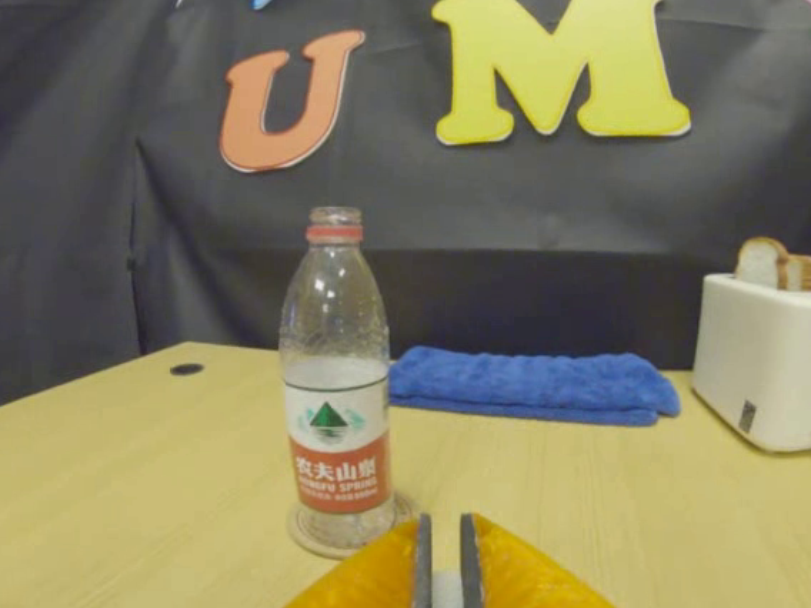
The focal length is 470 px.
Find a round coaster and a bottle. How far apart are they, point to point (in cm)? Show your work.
Round coaster: pixel (303, 535), depth ≈ 27.8 cm
Bottle: pixel (334, 321), depth ≈ 24.0 cm
Offset across the image ≈ 15.9 cm
Depth offset = 27.8 − 24.0 = 3.8 cm
Total distance = √(offset across the image² + depth offset²) = √(15.9² + 3.8²) = 16.3 cm
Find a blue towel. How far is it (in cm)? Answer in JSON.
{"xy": [600, 388], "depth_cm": 53.4}
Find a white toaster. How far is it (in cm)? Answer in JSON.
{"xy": [784, 338], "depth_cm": 34.1}
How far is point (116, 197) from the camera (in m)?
0.76
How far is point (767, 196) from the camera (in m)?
0.49
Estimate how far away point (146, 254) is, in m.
0.82
